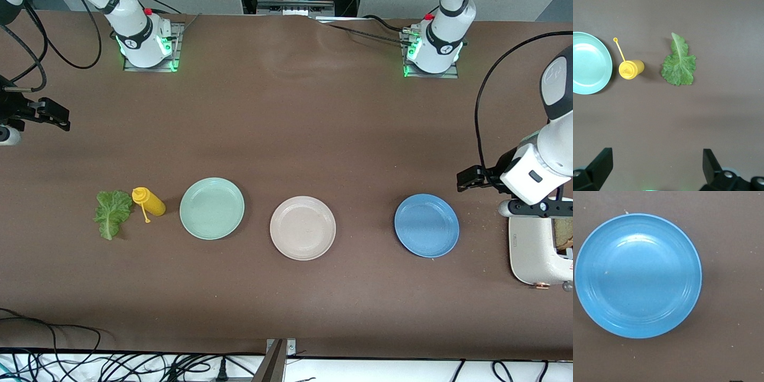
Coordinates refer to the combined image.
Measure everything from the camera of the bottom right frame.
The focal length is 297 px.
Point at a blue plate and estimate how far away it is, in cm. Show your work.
Position in the image: (638, 276)
Edge pixels: (593, 231), (682, 320)
Size in pixels = sqrt((682 - 593)^2 + (320 - 231)^2) = 126 px
True size ≈ 19.7 cm
Depth = focal length * true size / size in pixels = 297 * 19.7 / 126 = 46.4 cm
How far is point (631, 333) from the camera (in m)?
0.480
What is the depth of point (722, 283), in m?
0.495
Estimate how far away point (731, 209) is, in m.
0.477
